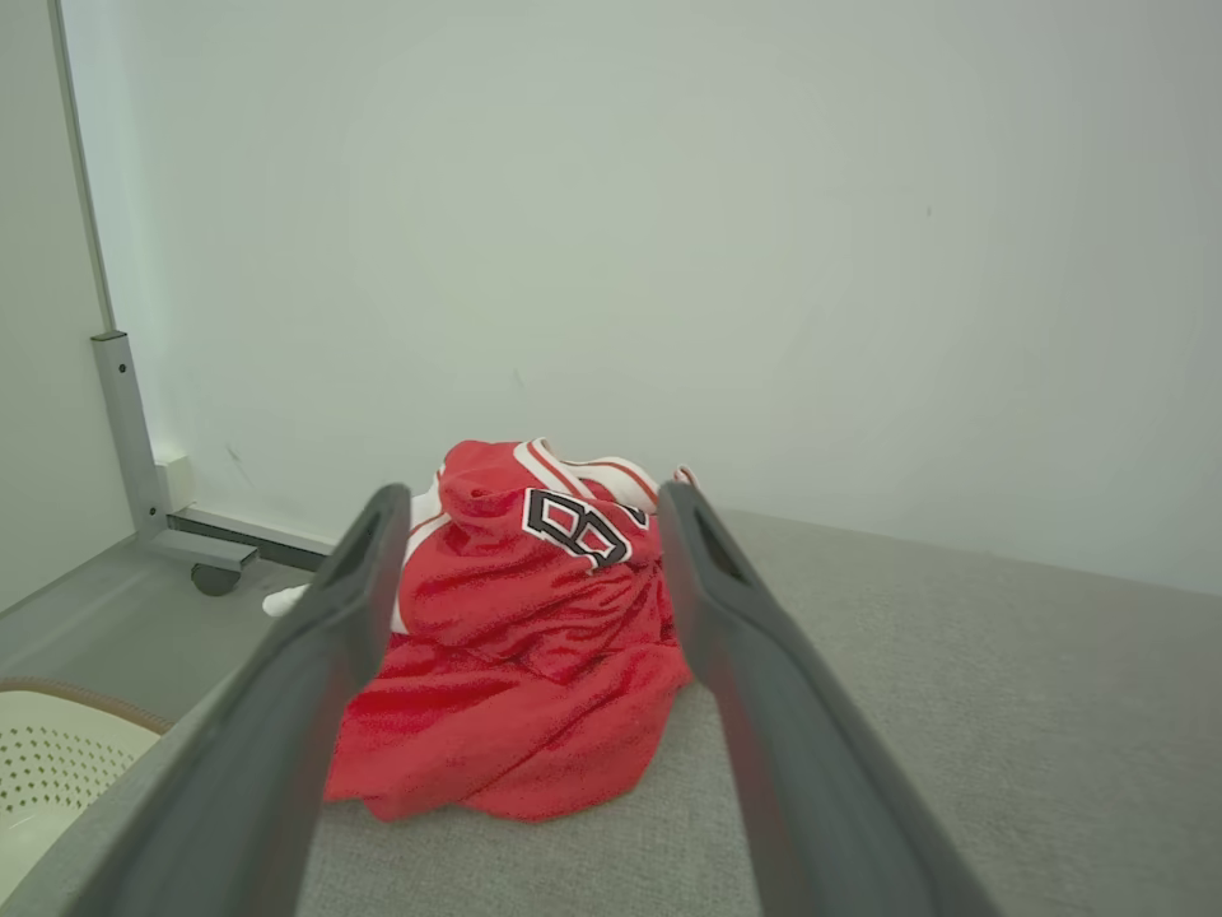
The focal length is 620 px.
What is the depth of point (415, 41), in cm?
65.0
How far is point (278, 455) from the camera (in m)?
0.902
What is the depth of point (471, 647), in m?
0.278
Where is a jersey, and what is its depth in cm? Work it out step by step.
Pixel: (528, 662)
Edge pixels: (480, 811), (592, 460)
Span in the image = √((592 - 480)² + (811 - 460)²) = 368 px
Actual span ≈ 16.5 cm
Distance = focal length · actual span / span in the image = 620 · 16.5 / 368 = 27.8 cm
